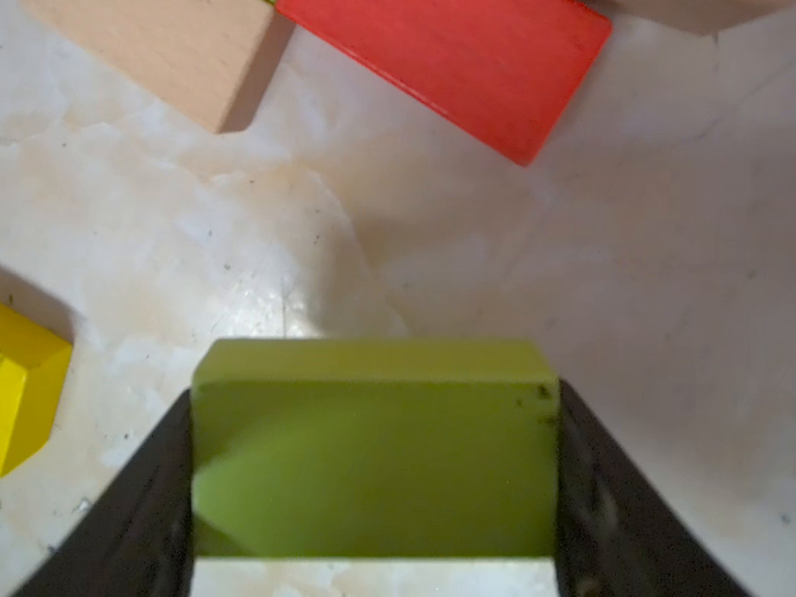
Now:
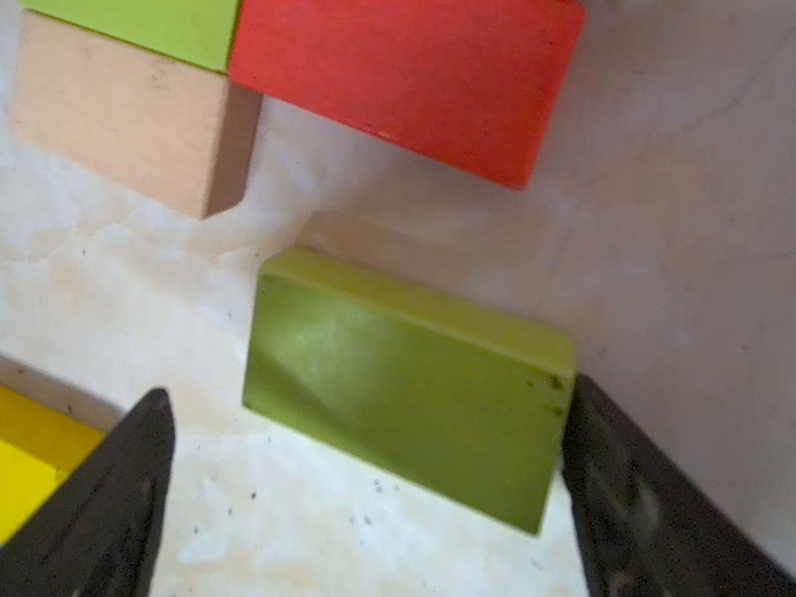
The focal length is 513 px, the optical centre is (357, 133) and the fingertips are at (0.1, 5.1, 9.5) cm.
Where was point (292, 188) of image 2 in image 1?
[301, 125]
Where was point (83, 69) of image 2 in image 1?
out of view
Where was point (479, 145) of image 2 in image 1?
[499, 121]
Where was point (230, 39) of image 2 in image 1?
out of view
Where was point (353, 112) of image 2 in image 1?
[390, 67]
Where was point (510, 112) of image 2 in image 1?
[532, 98]
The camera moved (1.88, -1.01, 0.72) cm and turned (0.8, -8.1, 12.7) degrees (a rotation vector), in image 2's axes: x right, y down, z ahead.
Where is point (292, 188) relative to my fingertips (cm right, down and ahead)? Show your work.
Same point in image 1: (301, 125)
Lens distortion: small
Without the rotation = (301, 125) rotated by (-0.8, 8.1, -12.7) degrees = (374, 137)
Parallax in x = 374 - 292 = 82 px
Pixels from centre = 374 - 357 = 17 px
Depth = (focal length * move right - pixels from centre * move ahead) / parallax = (513 * 1.88 - 17 * 0.72) / 82 = (964.44 - 12.24) / 82 = 952.2 / 82 = 11.6 cm
Right of the camera = (x - centre x) * depth / focal length = (292 - 357) * 11.6 / 513 = -1.5 cm
Down from the camera = (y - centre y) * depth / focal length = (188 - 133) * 11.6 / 513 = 1.2 cm
From the fingertips = (right, down, depth) - fingertips = (-1.5, 1.2, 11.6) - (0.1, 5.1, 9.5) = (-1.6, -3.9, 2.1) cm
Between the fingers? no
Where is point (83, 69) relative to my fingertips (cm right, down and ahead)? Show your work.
Same point in image 1: out of view, so can't triangulate
Estimated depth: about 11.5 cm
Right of the camera = (x - centre x) * depth / focal length = (83 - 357) * 11.5 / 513 = -6.1 cm
Down from the camera = (y - centre y) * depth / focal length = (69 - 133) * 11.5 / 513 = -1.4 cm
From the fingertips = (right, down, depth) - fingertips = (-6.1, -1.4, 11.5) - (0.1, 5.1, 9.5) = (-6.2, -6.5, 2.0) cm
Between the fingers? no
